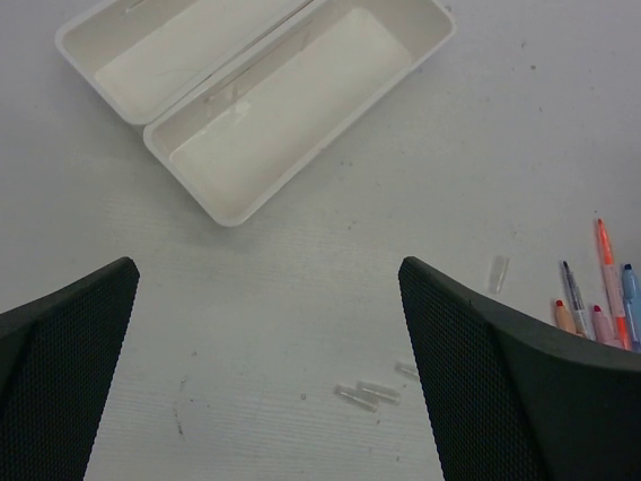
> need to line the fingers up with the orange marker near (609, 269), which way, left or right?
right
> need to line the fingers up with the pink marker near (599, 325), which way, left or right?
right
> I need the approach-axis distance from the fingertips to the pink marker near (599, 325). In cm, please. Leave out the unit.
10.6
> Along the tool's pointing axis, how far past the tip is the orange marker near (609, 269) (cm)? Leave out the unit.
15.4
